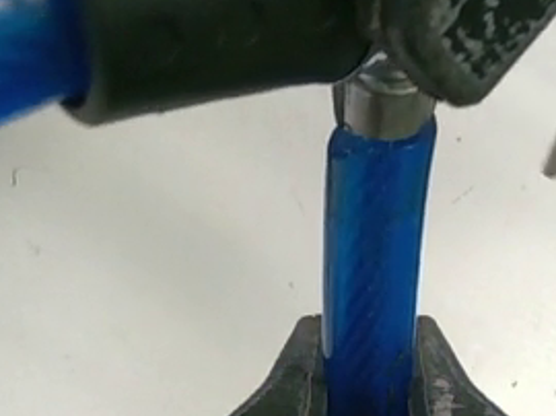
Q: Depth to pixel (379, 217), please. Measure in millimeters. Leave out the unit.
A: 94
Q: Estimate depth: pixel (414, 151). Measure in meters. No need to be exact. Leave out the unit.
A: 0.09
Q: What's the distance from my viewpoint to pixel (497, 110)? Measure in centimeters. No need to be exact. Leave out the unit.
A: 42
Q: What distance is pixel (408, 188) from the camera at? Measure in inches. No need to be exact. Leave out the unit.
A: 4
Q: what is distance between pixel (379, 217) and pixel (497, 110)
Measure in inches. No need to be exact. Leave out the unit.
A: 14
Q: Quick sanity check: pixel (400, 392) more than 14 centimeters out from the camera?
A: no
